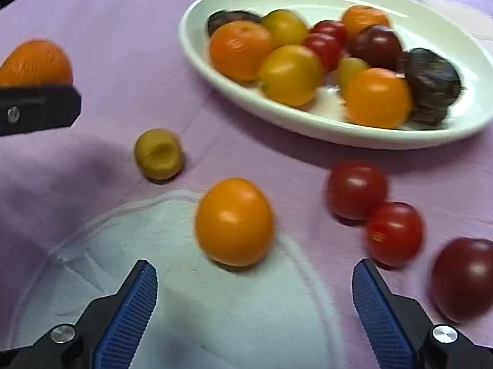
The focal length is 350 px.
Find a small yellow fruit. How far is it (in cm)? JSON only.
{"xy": [158, 156], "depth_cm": 17.5}
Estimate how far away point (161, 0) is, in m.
0.340
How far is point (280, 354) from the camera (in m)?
0.130
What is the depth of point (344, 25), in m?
0.252
